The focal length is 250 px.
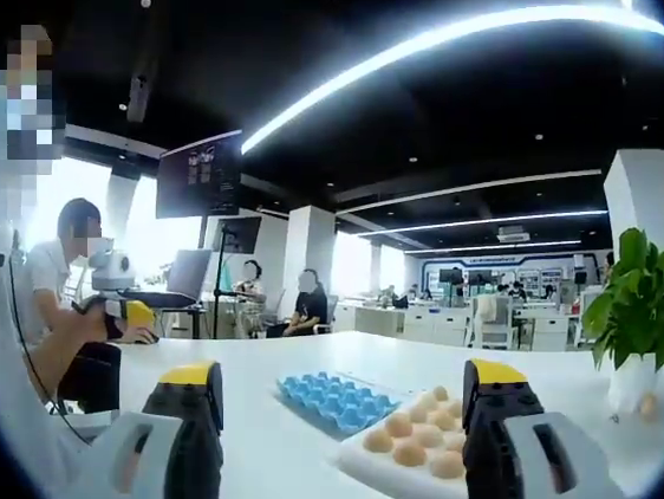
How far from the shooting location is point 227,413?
1.129ft

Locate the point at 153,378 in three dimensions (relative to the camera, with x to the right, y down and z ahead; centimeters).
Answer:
(-39.3, 27.9, 38.3)

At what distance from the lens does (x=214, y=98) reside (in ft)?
7.396

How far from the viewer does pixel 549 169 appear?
8.057 feet

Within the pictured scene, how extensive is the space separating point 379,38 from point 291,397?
2340mm

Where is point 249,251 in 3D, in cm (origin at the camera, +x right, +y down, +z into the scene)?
(-73.9, 1.6, 215.8)

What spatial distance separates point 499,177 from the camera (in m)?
3.077

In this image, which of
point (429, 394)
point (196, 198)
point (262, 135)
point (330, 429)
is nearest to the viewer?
point (330, 429)

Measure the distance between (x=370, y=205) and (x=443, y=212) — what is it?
60.59 inches

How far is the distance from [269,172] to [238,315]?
2446 mm

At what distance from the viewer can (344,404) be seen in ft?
1.260

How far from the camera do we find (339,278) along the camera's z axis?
18.718ft

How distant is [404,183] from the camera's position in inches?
150.75

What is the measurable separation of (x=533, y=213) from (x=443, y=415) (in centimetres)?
524.0

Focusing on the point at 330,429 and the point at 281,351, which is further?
the point at 281,351

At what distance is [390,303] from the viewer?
342.0 cm

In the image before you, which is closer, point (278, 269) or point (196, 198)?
point (196, 198)

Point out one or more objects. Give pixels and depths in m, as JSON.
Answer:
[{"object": "dark hanging monitor", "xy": [201, 174], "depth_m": 0.947}]
